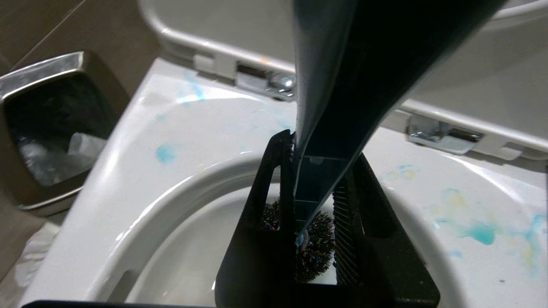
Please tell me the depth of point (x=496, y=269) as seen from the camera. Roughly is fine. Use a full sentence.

Point (x=496, y=269) appears at a camera distance of 24 centimeters.

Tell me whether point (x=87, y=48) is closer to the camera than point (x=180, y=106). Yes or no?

No.

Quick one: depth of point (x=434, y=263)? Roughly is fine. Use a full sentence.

The camera is separated from point (x=434, y=263) by 26 centimeters.

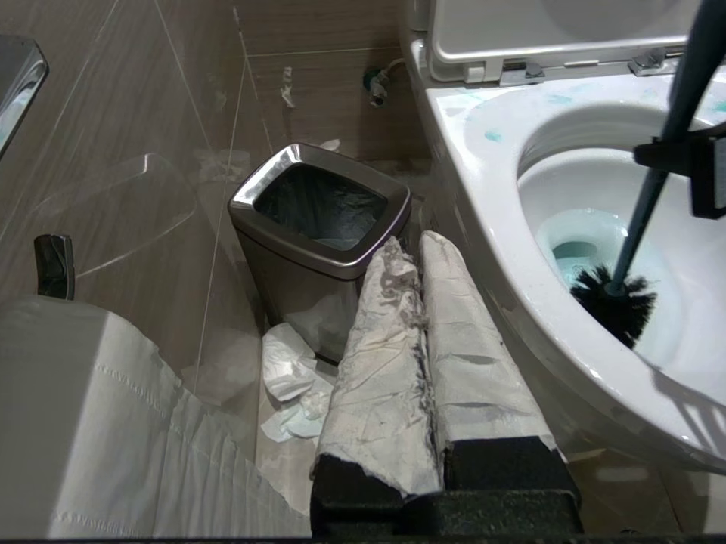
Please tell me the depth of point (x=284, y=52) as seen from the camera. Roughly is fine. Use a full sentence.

Point (x=284, y=52) appears at a camera distance of 98 centimeters.

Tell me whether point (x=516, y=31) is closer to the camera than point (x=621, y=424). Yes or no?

No.

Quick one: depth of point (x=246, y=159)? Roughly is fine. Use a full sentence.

The camera is separated from point (x=246, y=159) by 92 centimeters.

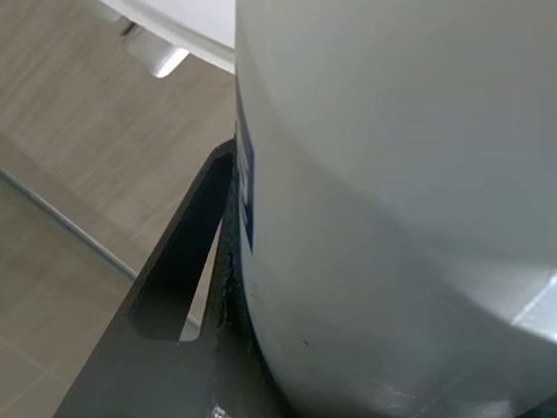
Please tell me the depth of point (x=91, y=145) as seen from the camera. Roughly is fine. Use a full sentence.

Point (x=91, y=145) appears at a camera distance of 63 centimeters.

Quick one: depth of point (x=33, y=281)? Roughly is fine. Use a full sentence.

The camera is separated from point (x=33, y=281) by 70 centimeters.

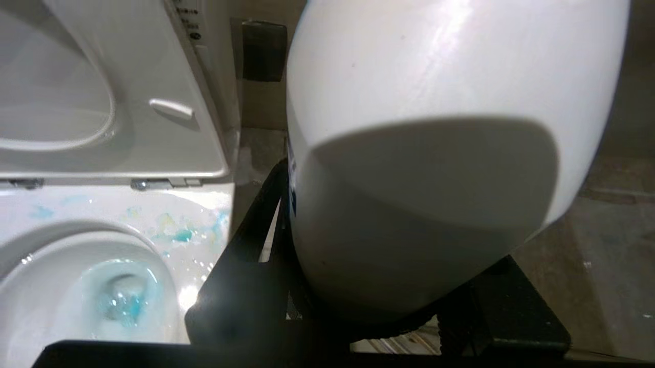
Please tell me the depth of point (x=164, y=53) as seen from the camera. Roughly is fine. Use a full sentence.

Point (x=164, y=53) appears at a camera distance of 27 centimeters.

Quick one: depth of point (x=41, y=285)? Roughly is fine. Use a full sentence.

The camera is separated from point (x=41, y=285) by 50 centimeters.

